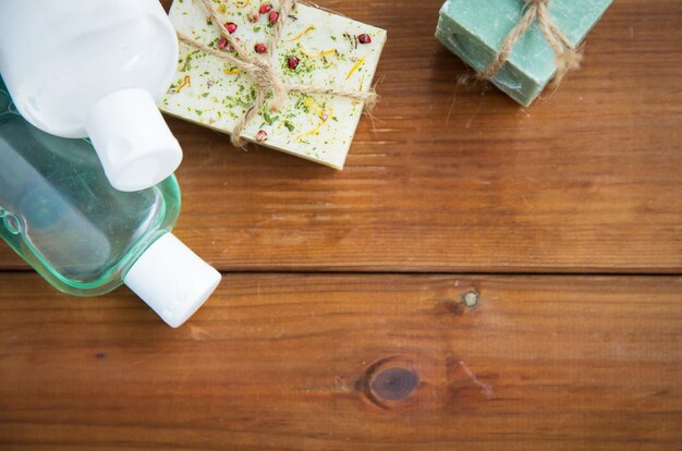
1. If you stretched a string from the spot at x=122, y=134 straight to the white bottle cap at pixel x=132, y=139, how long would it be? In cm, please.
0.3 centimeters.
2. Estimate the distance from the camera to the white bottle cap at pixel x=132, y=139. In cm, please.
32.0 centimeters.
3. Need depth of the spot at x=47, y=337 from the camera. In cm, please.
38.8 centimeters.
4. Depth of the spot at x=520, y=343 from the viewer? In cm, please.
38.3 centimeters.
5. Depth estimate for the spot at x=122, y=134, please. In cm, please.
32.0 centimeters.
